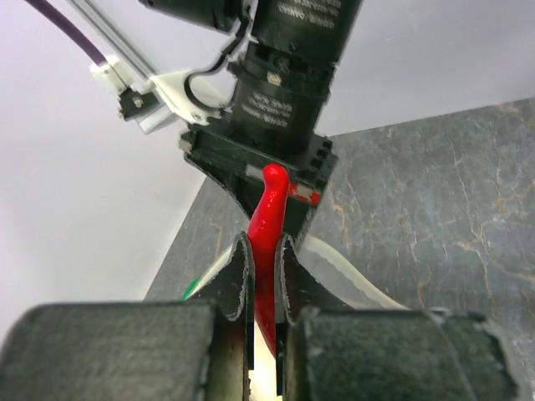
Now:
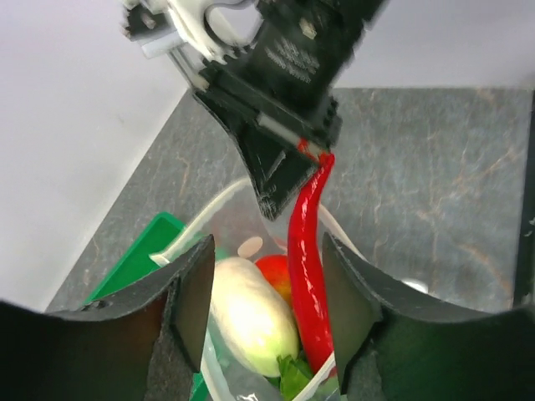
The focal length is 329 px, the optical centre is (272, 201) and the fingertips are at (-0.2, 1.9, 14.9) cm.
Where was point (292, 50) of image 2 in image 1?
[263, 99]
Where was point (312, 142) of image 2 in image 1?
[300, 183]
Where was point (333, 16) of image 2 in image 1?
[292, 60]
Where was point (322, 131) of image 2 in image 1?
[309, 171]
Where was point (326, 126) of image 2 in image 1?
[315, 166]
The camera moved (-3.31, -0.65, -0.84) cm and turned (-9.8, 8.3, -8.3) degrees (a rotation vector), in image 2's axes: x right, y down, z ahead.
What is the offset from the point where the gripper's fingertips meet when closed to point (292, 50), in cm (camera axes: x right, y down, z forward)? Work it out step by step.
Same point in image 1: (263, 99)
Lens distortion: small
Without the rotation = (263, 99) rotated by (9.8, -8.3, 8.3) degrees = (233, 28)
Parallax in x = 233 - 292 = -59 px
Pixels from centre = 233 - 272 = -39 px
Depth = (focal length * move right - pixels from centre * move ahead) / parallax = (329 * (-3.31) - (-39) * (-0.84)) / (-59) = (-1088.99 - 32.76) / (-59) = -1121.75 / (-59) = 19.0 cm
Right of the camera = (x - centre x) * depth / focal length = (292 - 272) * 19.0 / 329 = 1.2 cm
Down from the camera = (y - centre y) * depth / focal length = (50 - 201) * 19.0 / 329 = -8.7 cm
Offset = (right, down, depth) - fingertips = (1.2, -8.7, 19.0) - (-0.2, 1.9, 14.9) = (1.4, -10.6, 4.1) cm
Is that point where the fingertips would close? no
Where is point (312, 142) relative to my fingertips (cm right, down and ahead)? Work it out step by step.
Same point in image 1: (300, 183)
Lens distortion: small
Without the rotation = (300, 183) rotated by (9.8, -8.3, 8.3) degrees = (259, 127)
Parallax in x = 259 - 312 = -53 px
Pixels from centre = 259 - 272 = -13 px
Depth = (focal length * move right - pixels from centre * move ahead) / parallax = (329 * (-3.31) - (-13) * (-0.84)) / (-53) = (-1088.99 - 10.92) / (-53) = -1099.91 / (-53) = 20.8 cm
Right of the camera = (x - centre x) * depth / focal length = (312 - 272) * 20.8 / 329 = 2.5 cm
Down from the camera = (y - centre y) * depth / focal length = (142 - 201) * 20.8 / 329 = -3.7 cm
Offset = (right, down, depth) - fingertips = (2.5, -3.7, 20.8) - (-0.2, 1.9, 14.9) = (2.7, -5.6, 5.9) cm
Is that point where the fingertips would close? no
